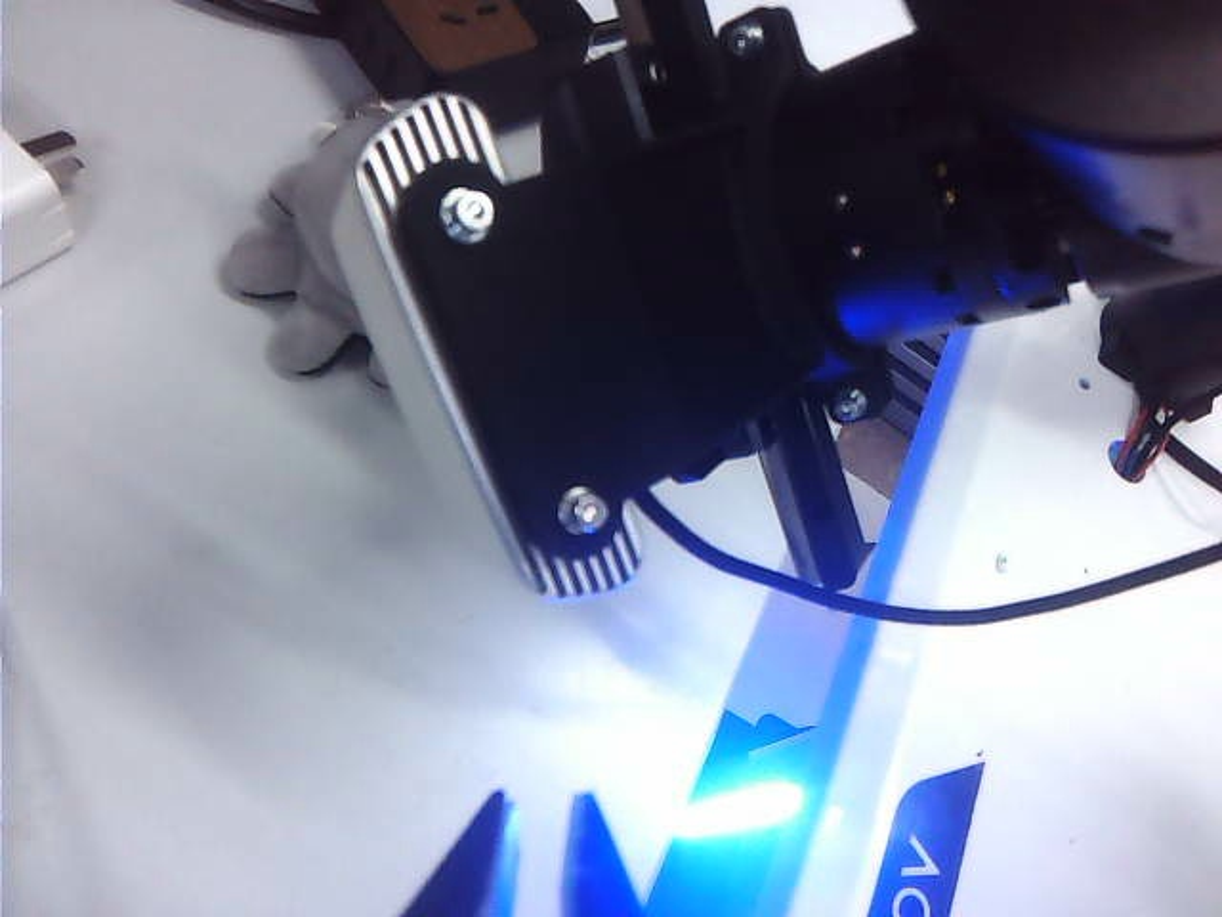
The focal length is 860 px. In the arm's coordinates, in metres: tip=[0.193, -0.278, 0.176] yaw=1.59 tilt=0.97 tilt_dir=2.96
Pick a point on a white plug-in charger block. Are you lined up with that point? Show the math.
White plug-in charger block: at (35, 228)
Spot straight below the gripper: (421, 841)
Offset right in the picture ≈ -0.121 m
Offset up in the picture ≈ 0.144 m
Picture right, in the arm's axes = (cos(yaw), sin(yaw)) = (cos(1.59), sin(1.59)) = (-0.019, 1.000)
Picture up, in the arm's axes = (-sin(yaw), cos(yaw)) = (-1.000, -0.019)
Move = offset right * picture right + offset up * picture up = -0.121 * (-0.019, 1.000) + 0.144 * (-1.000, -0.019) = (-0.142, -0.124) m
New position = tip + move = (0.193, -0.278) + (-0.142, -0.124) = (0.051, -0.402) m
Distance to move = sqrt((-0.142)^2 + (-0.124)^2) = 0.189 m
Lined up (within 0.02 m)? 0.189 >= 0.02, so no
